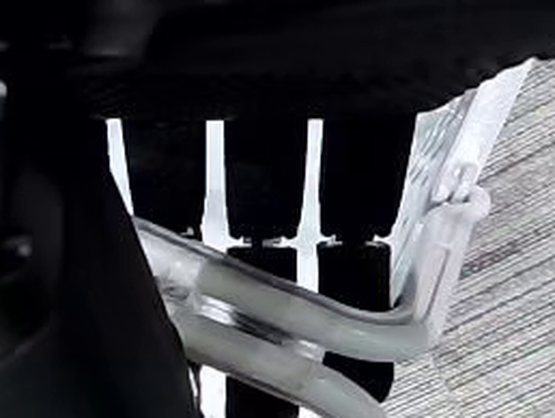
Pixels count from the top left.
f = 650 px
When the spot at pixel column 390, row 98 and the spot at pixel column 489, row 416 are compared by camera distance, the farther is the spot at pixel column 489, row 416.
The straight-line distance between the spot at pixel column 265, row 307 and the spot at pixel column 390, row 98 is 3.7 cm.
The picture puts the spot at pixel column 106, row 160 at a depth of 6.4 cm.
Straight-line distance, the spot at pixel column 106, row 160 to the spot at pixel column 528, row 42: 4.1 cm.
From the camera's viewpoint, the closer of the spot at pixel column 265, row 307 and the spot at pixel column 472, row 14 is the spot at pixel column 472, row 14.
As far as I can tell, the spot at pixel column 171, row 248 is 9.8 cm from the camera.
